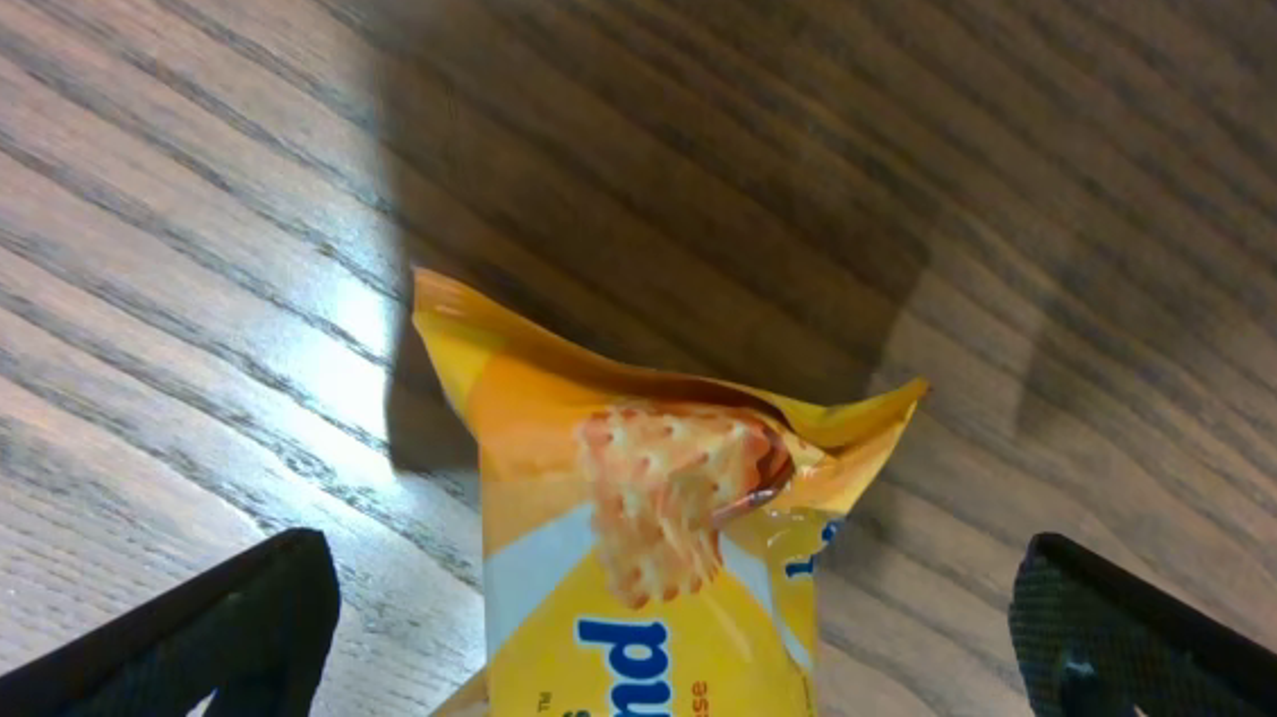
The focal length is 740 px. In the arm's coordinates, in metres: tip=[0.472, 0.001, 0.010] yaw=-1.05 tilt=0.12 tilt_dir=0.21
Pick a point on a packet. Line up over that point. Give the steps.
Packet: at (675, 482)
Where the gripper would land: (662, 570)
Error right in the image: about 0.001 m
Error up in the image: about 0.019 m
Image right, in the arm's axes = (cos(yaw), sin(yaw)) = (cos(-1.05), sin(-1.05)) = (0.498, -0.867)
Image up, in the arm's axes = (-sin(yaw), cos(yaw)) = (0.867, 0.498)
Move = error right * image right + error up * image up = 0.001 * (0.498, -0.867) + 0.019 * (0.867, 0.498) = (0.017, 0.009) m
Target = tip + move = (0.472, 0.001) + (0.017, 0.009) = (0.489, 0.010) m
Distance to move = sqrt(0.017^2 + 0.009^2) = 0.019 m
Lined up already (within 0.02 m)? 0.019 < 0.02, so yes
